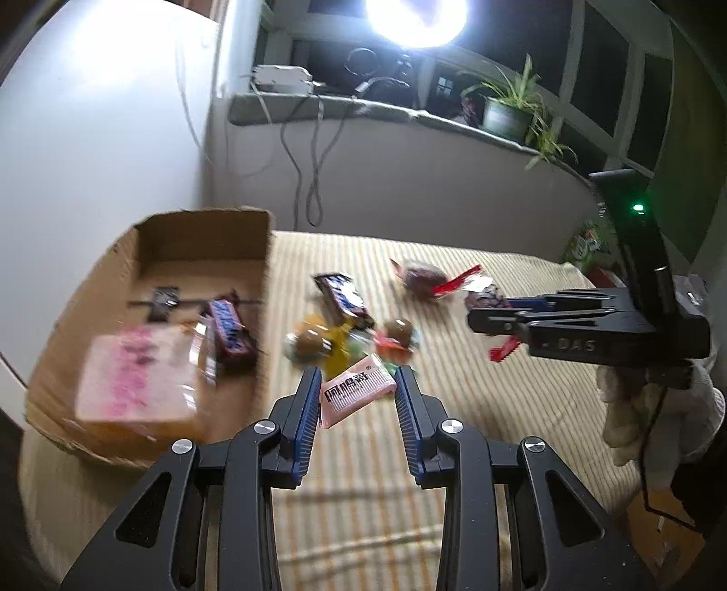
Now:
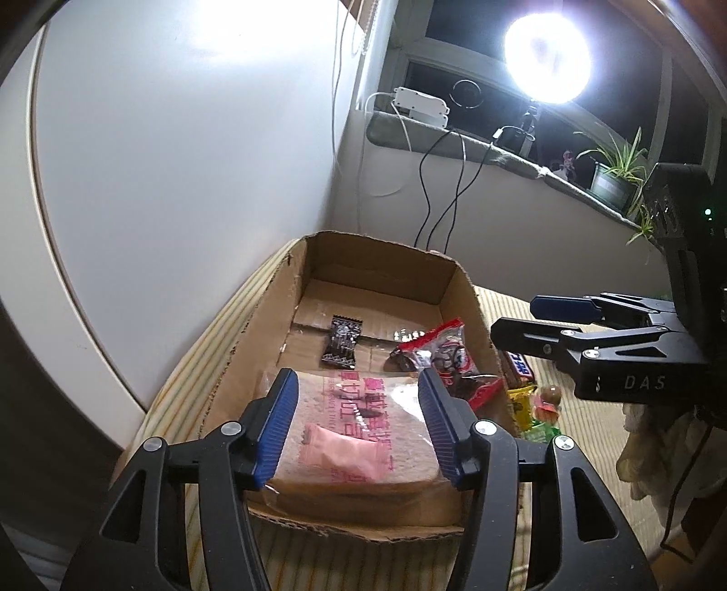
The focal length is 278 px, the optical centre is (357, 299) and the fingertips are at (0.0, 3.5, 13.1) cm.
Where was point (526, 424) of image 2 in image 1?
[347, 364]
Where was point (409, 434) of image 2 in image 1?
[174, 377]
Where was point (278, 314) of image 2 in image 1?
[108, 296]
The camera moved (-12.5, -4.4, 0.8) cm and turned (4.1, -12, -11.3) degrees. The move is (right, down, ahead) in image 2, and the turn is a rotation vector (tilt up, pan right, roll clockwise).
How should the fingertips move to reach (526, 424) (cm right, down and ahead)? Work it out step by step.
Same point in image 1: (347, 364)
Lens distortion: too large to triangulate
Depth ≈ 19.5 cm
Right of the camera ≈ 14.9 cm
Down from the camera ≈ 11.1 cm
From the fingertips = (right, down, depth) - fingertips = (14.9, 11.1, 19.5) - (0.0, 3.5, 13.1) = (14.9, 7.6, 6.4) cm
Between the fingers? no
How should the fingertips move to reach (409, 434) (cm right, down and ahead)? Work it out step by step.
Same point in image 1: (174, 377)
Lens distortion: too large to triangulate
Depth ≈ 15.4 cm
Right of the camera ≈ 3.2 cm
Down from the camera ≈ 8.2 cm
From the fingertips = (right, down, depth) - fingertips = (3.2, 8.2, 15.4) - (0.0, 3.5, 13.1) = (3.2, 4.7, 2.3) cm
Between the fingers? no
